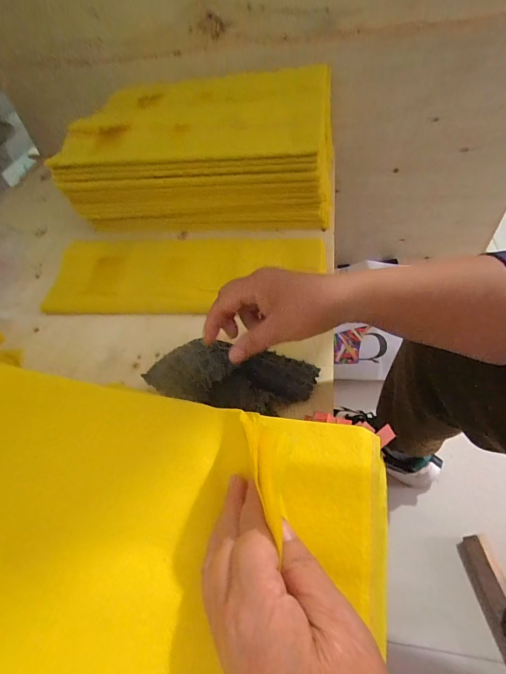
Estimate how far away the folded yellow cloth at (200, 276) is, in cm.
45.5
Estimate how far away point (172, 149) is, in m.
0.469
